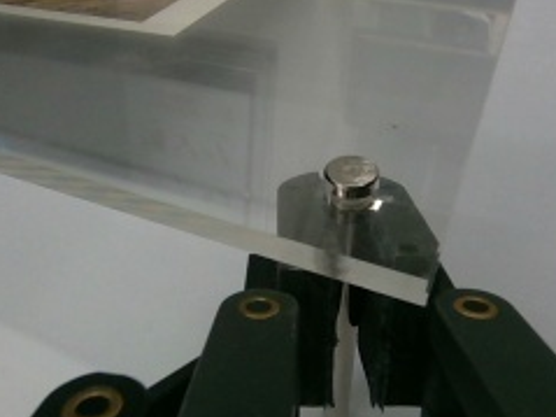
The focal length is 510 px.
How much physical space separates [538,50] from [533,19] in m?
0.019

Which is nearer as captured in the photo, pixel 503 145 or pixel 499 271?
pixel 499 271

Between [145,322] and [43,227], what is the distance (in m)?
0.053

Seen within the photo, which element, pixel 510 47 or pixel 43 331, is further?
pixel 510 47

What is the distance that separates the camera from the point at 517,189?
0.475ft

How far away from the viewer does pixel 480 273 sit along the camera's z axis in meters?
0.132

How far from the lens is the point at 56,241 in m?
0.159

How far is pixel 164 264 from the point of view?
0.148 m

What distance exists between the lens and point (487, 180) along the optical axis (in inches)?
5.75

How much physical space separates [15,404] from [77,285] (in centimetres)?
3.4

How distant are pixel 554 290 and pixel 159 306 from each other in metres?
0.103

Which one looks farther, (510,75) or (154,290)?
(510,75)

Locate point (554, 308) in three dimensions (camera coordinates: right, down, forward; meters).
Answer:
(0.068, 0.025, 0.123)

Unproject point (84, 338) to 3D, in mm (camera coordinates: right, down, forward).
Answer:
(-51, 35, 137)

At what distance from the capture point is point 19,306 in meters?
0.147

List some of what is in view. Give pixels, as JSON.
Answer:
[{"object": "silver post", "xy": [338, 362]}, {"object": "cap", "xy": [350, 178]}]

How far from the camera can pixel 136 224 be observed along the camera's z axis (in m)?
0.157

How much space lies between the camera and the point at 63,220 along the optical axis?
163mm
